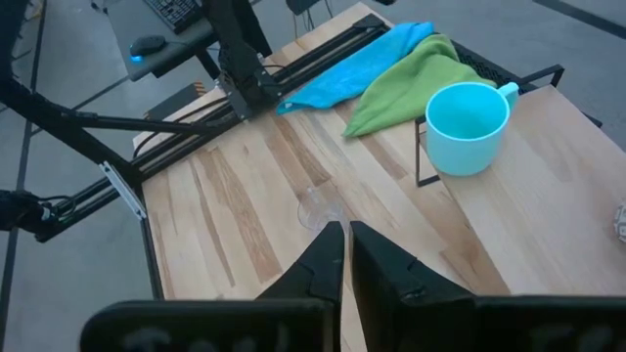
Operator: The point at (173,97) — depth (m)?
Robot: 2.40 m.
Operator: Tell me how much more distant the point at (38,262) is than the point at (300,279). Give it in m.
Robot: 2.00 m.
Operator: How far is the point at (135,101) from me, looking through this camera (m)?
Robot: 2.67 m.
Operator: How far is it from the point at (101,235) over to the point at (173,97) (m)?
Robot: 1.09 m.
